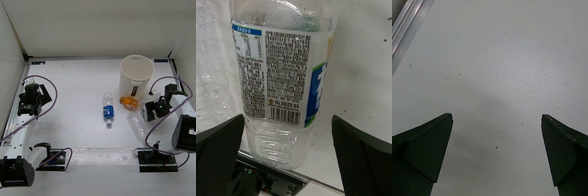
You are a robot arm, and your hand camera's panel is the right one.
To be in line with the aluminium rail at (x=398, y=45), the fingertips should slide 190 mm left.
Along the gripper's pointing direction, the aluminium rail at (x=398, y=45) lies ahead of the fingertips by 186 mm.
